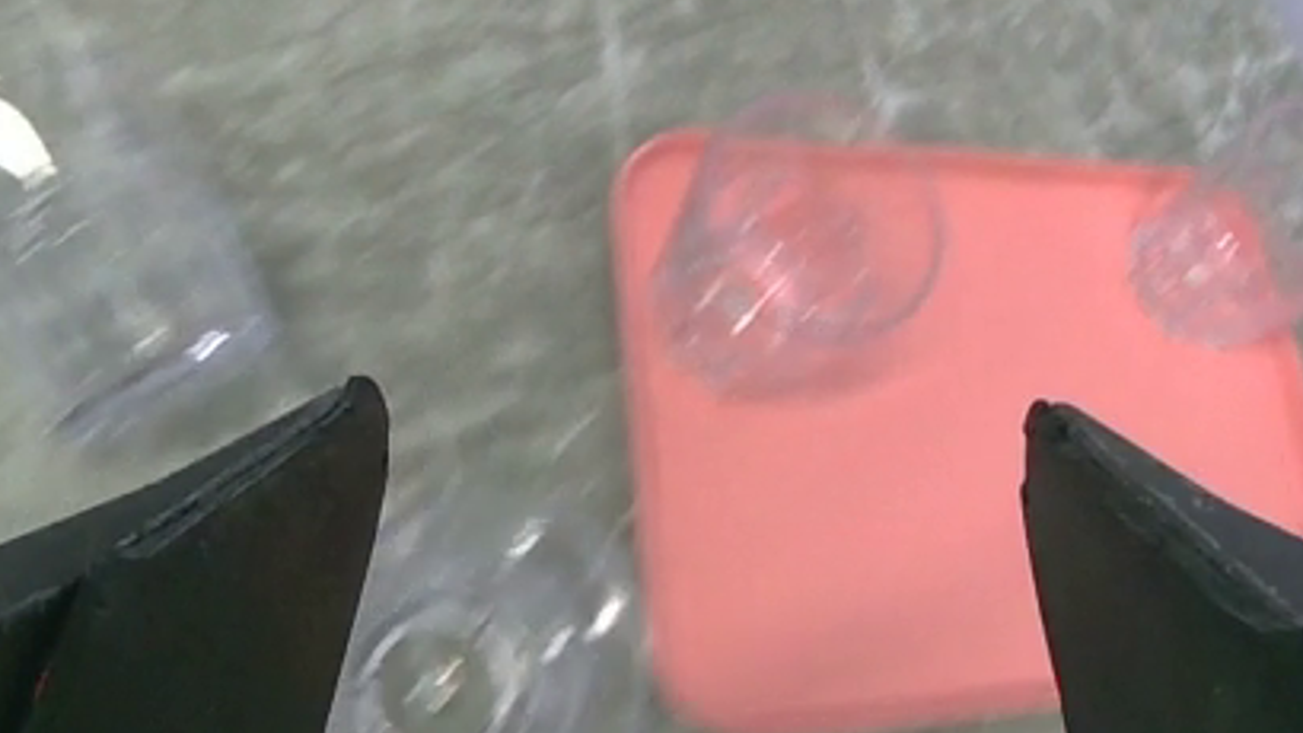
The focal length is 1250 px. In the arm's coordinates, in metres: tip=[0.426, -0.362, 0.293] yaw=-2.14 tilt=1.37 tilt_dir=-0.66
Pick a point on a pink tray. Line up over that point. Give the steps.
Pink tray: pixel (836, 572)
Spot straight below the gripper: (390, 711)
Gap right in the image ≈ 0.145 m
Gap up in the image ≈ 0.056 m
Image right, in the arm's axes = (cos(yaw), sin(yaw)) = (cos(-2.14), sin(-2.14)) = (-0.539, -0.842)
Image up, in the arm's axes = (-sin(yaw), cos(yaw)) = (0.842, -0.539)
Move = gap right · image right + gap up · image up = 0.145 · (-0.539, -0.842) + 0.056 · (0.842, -0.539) = (-0.031, -0.152) m
Goal = tip + move = (0.426, -0.362) + (-0.031, -0.152) = (0.395, -0.514) m
Length of the move = √((-0.031)² + (-0.152)²) = 0.155 m
Lined up already (within 0.02 m)? 0.155 ≥ 0.02, so no
